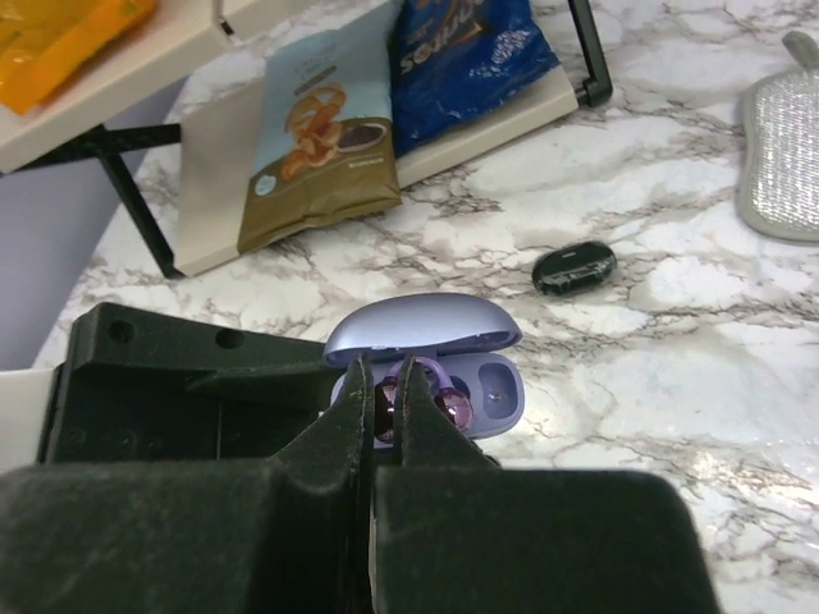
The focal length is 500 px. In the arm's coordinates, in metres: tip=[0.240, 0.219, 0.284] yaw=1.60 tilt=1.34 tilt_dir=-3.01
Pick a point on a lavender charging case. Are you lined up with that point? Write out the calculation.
Lavender charging case: pixel (453, 329)
Where the gripper would land, going straight down: (539, 481)
Gap right in the image ≈ 0.019 m (as if seen from straight overhead; perspective puts the point's pixel left of the landing spot)
Gap up in the image ≈ 0.011 m
Image right, in the arm's axes = (cos(yaw), sin(yaw)) = (cos(1.60), sin(1.60)) = (-0.029, 1.000)
Image up, in the arm's axes = (-sin(yaw), cos(yaw)) = (-1.000, -0.029)
Move = gap right * image right + gap up * image up = 0.019 * (-0.029, 1.000) + 0.011 * (-1.000, -0.029) = (-0.012, 0.019) m
New position = tip + move = (0.240, 0.219) + (-0.012, 0.019) = (0.228, 0.238) m
Length of the move = sqrt((-0.012)^2 + 0.019^2) = 0.022 m
Lined up (within 0.02 m)? 0.022 >= 0.02, so no
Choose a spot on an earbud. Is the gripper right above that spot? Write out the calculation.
Earbud: pixel (456, 406)
Where the gripper would land, going straight down: (539, 481)
Gap right in the image ≈ 0.012 m (as if seen from straight overhead; perspective puts the point's pixel left of the landing spot)
Gap up in the image ≈ -0.005 m (as if seen from straight overhead; perspective puts the point's pixel above the landing spot)
Image right, in the arm's axes = (cos(yaw), sin(yaw)) = (cos(1.60), sin(1.60)) = (-0.029, 1.000)
Image up, in the arm's axes = (-sin(yaw), cos(yaw)) = (-1.000, -0.029)
Move = gap right * image right + gap up * image up = 0.012 * (-0.029, 1.000) + (-0.005) * (-1.000, -0.029) = (0.005, 0.012) m
New position = tip + move = (0.240, 0.219) + (0.005, 0.012) = (0.245, 0.231) m
Length of the move = sqrt(0.005^2 + 0.012^2) = 0.013 m
Lined up (within 0.02 m)? 0.013 < 0.02, so yes
